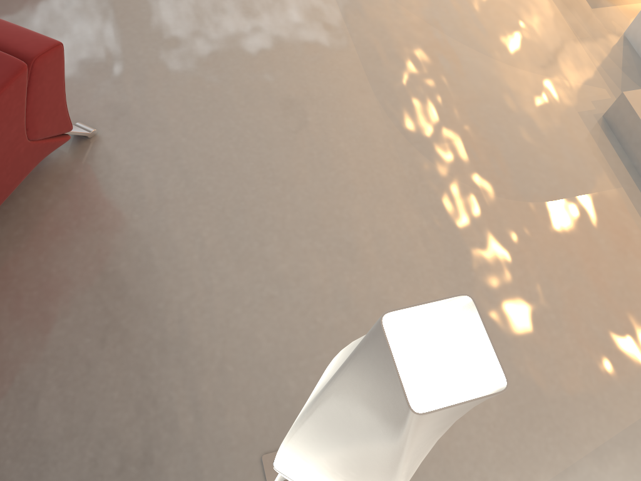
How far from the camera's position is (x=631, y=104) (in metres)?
3.01

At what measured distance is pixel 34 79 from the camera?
2.10 meters

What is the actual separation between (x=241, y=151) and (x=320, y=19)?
1.09 meters

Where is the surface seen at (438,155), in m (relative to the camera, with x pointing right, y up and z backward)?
(0.63, 0.46, -2.96)

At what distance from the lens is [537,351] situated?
2500mm

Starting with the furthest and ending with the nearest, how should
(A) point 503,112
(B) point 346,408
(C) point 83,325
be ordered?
(A) point 503,112 → (C) point 83,325 → (B) point 346,408

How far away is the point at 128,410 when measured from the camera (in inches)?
86.5

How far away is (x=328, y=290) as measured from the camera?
2529 mm

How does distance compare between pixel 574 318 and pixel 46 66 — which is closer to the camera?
pixel 46 66

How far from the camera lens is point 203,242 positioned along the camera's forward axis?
101 inches

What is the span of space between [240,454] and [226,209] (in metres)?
1.11

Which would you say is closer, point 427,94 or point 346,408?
point 346,408

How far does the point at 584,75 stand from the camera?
11.0ft

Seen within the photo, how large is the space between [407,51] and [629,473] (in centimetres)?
243

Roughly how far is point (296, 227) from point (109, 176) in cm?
94

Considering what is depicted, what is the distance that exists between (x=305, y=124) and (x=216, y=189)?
0.62 metres

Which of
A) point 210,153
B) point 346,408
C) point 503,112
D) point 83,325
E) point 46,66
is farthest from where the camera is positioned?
point 503,112

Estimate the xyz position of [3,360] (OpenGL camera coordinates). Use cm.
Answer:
(-128, -48, -224)

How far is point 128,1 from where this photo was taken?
3240mm

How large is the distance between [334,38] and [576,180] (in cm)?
159

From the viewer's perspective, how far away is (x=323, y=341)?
2416 mm

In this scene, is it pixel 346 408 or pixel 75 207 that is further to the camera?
pixel 75 207

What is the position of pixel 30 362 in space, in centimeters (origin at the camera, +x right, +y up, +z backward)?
(-117, -49, -224)
